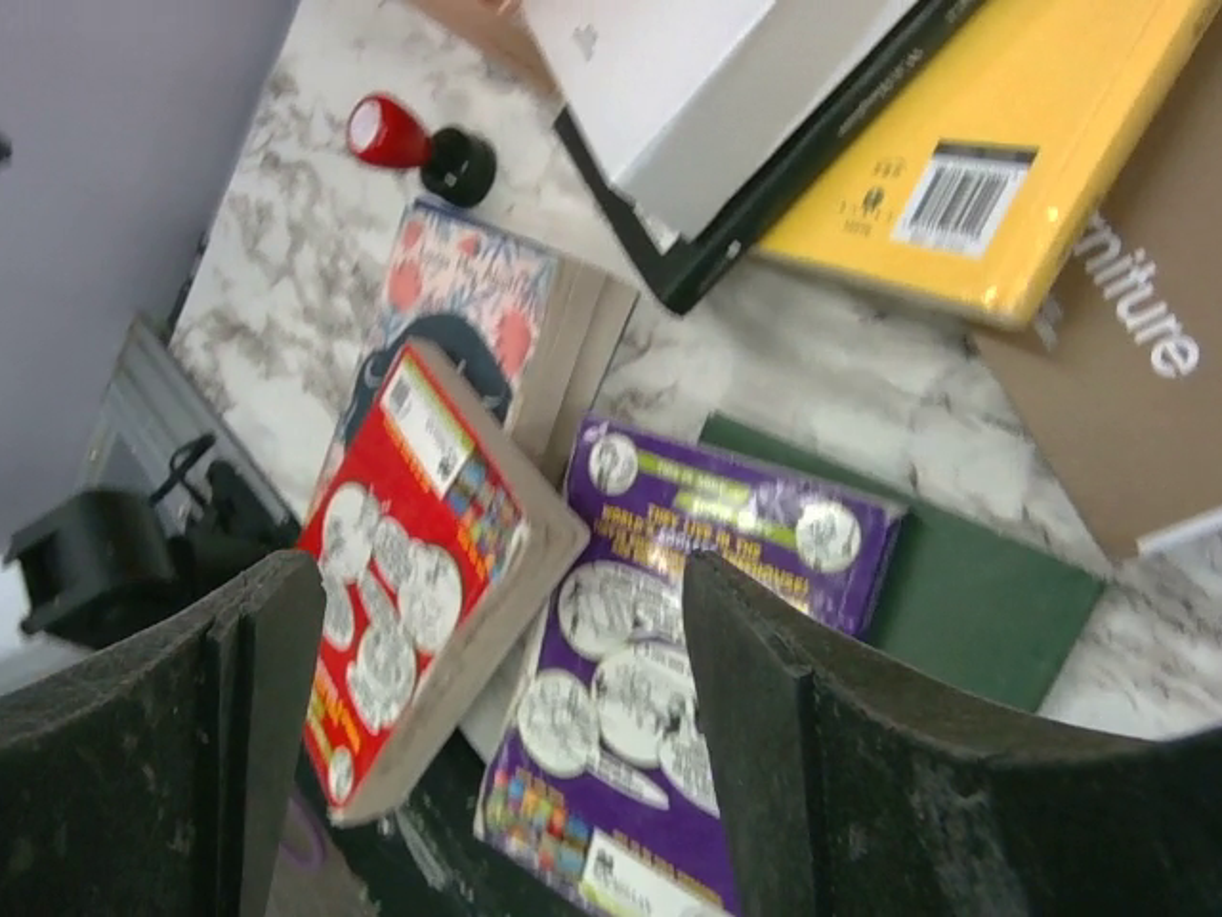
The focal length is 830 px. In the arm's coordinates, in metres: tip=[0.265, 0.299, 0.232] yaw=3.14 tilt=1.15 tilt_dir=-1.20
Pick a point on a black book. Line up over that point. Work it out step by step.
Black book: pixel (682, 266)
Where the gripper would land: (838, 572)
Offset right in the image ≈ -0.039 m
Offset up in the image ≈ 0.112 m
Image right, in the arm's axes = (cos(yaw), sin(yaw)) = (cos(3.14), sin(3.14)) = (-1.000, 0.002)
Image up, in the arm's axes = (-sin(yaw), cos(yaw)) = (-0.002, -1.000)
Move = offset right × image right + offset up × image up = -0.039 × (-1.000, 0.002) + 0.112 × (-0.002, -1.000) = (0.039, -0.112) m
New position = tip + move = (0.265, 0.299) + (0.039, -0.112) = (0.304, 0.187) m
Length of the move = √(0.039² + (-0.112)²) = 0.119 m
Already lined up (within 0.02 m)? 0.119 ≥ 0.02, so no
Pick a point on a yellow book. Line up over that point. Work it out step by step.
Yellow book: pixel (942, 214)
Where the gripper would land: (838, 572)
Offset right in the image ≈ 0.049 m
Offset up in the image ≈ 0.105 m
Image right, in the arm's axes = (cos(yaw), sin(yaw)) = (cos(3.14), sin(3.14)) = (-1.000, 0.002)
Image up, in the arm's axes = (-sin(yaw), cos(yaw)) = (-0.002, -1.000)
Move = offset right × image right + offset up × image up = 0.049 × (-1.000, 0.002) + 0.105 × (-0.002, -1.000) = (-0.049, -0.105) m
New position = tip + move = (0.265, 0.299) + (-0.049, -0.105) = (0.216, 0.194) m
Length of the move = √((-0.049)² + (-0.105)²) = 0.116 m
Already lined up (within 0.02 m)? 0.116 ≥ 0.02, so no
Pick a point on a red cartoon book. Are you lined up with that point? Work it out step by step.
Red cartoon book: pixel (442, 535)
Where the gripper would land: (838, 572)
Offset right in the image ≈ -0.153 m
Offset up in the image ≈ 0.018 m
Image right, in the arm's axes = (cos(yaw), sin(yaw)) = (cos(3.14), sin(3.14)) = (-1.000, 0.002)
Image up, in the arm's axes = (-sin(yaw), cos(yaw)) = (-0.002, -1.000)
Move = offset right × image right + offset up × image up = -0.153 × (-1.000, 0.002) + 0.018 × (-0.002, -1.000) = (0.153, -0.018) m
New position = tip + move = (0.265, 0.299) + (0.153, -0.018) = (0.418, 0.281) m
Length of the move = √(0.153² + (-0.018)²) = 0.154 m
Lined up (within 0.02 m)? 0.154 ≥ 0.02, so no
